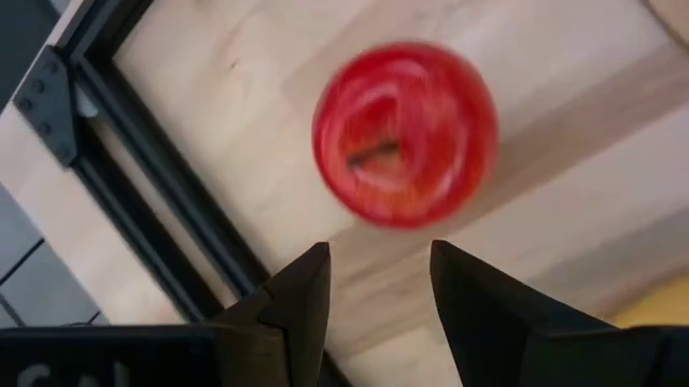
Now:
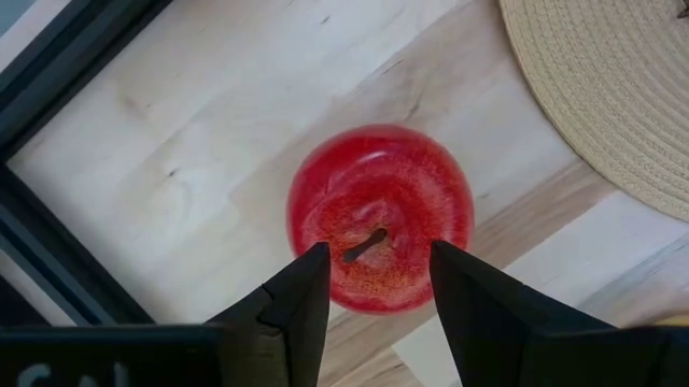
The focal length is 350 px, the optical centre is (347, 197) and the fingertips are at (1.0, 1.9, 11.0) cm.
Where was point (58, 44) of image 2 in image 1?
out of view
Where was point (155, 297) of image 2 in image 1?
[221, 184]
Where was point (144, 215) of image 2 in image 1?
[213, 104]
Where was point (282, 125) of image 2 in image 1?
[330, 16]
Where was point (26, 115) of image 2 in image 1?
[122, 10]
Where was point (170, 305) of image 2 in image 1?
[233, 193]
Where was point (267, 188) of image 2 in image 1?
[314, 78]
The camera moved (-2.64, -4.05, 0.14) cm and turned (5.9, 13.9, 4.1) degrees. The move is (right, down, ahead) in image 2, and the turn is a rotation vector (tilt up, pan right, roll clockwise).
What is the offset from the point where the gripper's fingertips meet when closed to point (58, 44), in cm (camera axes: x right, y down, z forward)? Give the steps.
Match in image 1: out of view, so can't triangulate
Estimated depth ≈ 17.8 cm
Right of the camera ≈ -14.9 cm
Down from the camera ≈ -7.9 cm
From the fingertips = (right, down, depth) - fingertips = (-14.9, -7.9, 17.8) - (1.0, 1.9, 11.0) = (-15.9, -9.8, 6.8) cm
If I closed now, would that point be between the fingertips? no
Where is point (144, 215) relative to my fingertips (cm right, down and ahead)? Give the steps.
Match in image 1: (213, 104)
Lens distortion: small
Corrected for the turn = (213, 104) rotated by (-5.9, -13.9, -4.1) degrees = (102, 146)
Parallax in y = 146 - 215 = -69 px
Pixels from centre = 146 - 197 = -51 px
Depth = (focal length × move down - pixels from centre × move ahead) / parallax = (350 × (-4.05) - (-51) × 0.14) / (-69) = (-1417.5 - (-7.14)) / (-69) = -1410.36 / (-69) = 20.4 cm
Right of the camera ≈ -12.0 cm
Down from the camera ≈ 1.1 cm
From the fingertips = (right, down, depth) - fingertips = (-12.0, 1.1, 20.4) - (1.0, 1.9, 11.0) = (-13.0, -0.8, 9.4) cm
If I closed now, would that point be between the fingertips? no
